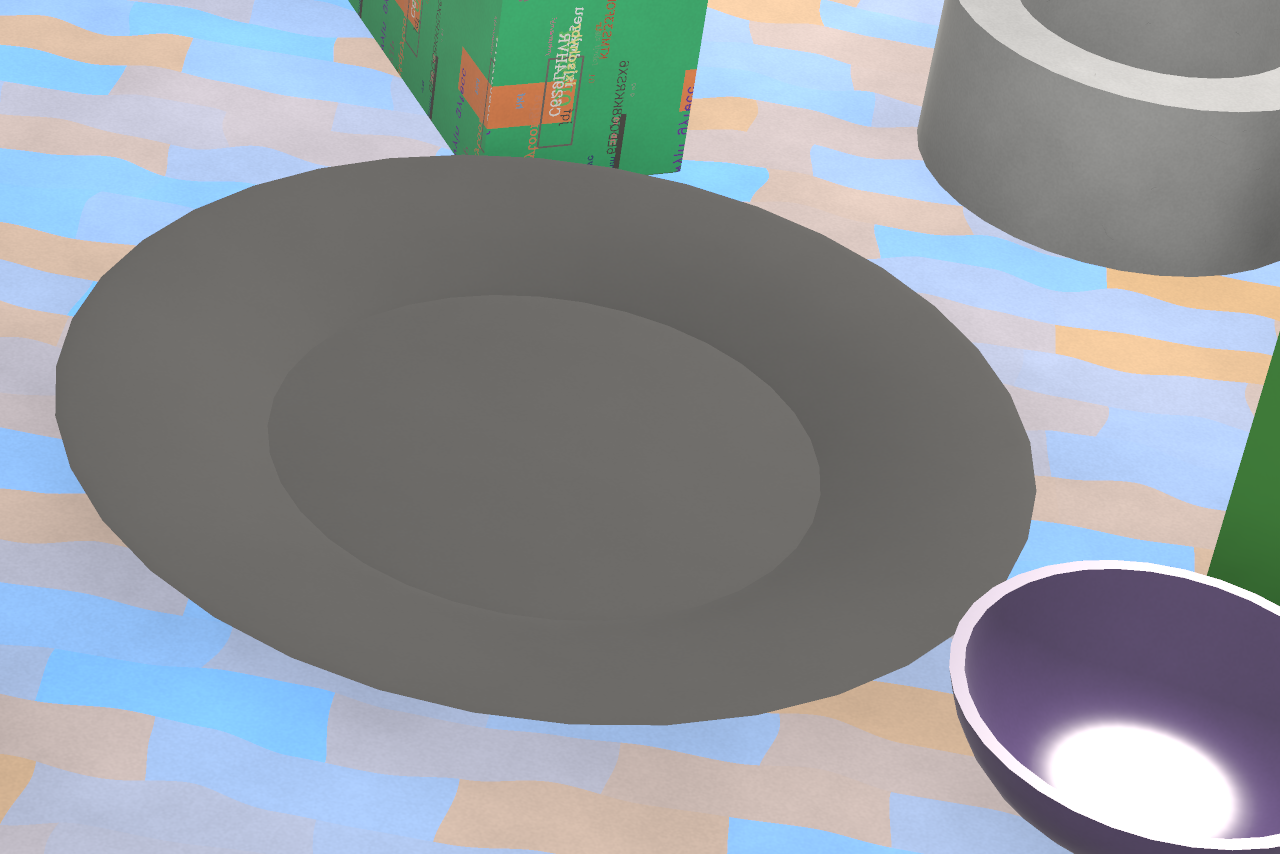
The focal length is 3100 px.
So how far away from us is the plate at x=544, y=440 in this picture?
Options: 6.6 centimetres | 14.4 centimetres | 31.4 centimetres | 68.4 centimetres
68.4 centimetres

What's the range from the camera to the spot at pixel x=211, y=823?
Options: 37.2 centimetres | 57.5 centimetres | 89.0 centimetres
57.5 centimetres

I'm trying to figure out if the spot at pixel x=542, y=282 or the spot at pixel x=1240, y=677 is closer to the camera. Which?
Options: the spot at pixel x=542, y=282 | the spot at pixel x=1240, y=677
the spot at pixel x=1240, y=677

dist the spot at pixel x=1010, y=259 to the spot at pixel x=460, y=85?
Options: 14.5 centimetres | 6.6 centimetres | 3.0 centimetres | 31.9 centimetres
14.5 centimetres

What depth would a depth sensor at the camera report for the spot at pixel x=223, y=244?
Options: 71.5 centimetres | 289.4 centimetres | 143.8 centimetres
71.5 centimetres

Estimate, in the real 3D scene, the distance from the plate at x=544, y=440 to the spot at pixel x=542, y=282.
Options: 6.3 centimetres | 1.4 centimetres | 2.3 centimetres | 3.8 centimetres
6.3 centimetres

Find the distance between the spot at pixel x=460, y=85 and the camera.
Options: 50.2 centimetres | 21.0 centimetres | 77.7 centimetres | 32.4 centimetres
77.7 centimetres

